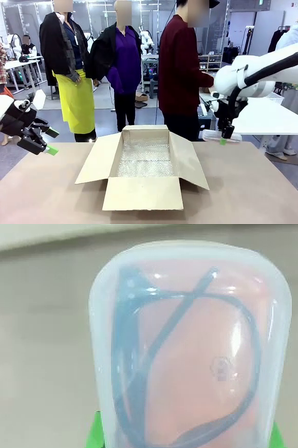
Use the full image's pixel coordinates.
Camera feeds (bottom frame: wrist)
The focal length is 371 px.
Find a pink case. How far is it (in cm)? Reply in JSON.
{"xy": [188, 343], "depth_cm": 10.8}
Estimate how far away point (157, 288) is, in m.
0.10
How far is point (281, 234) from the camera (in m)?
0.26
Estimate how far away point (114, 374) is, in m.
0.11
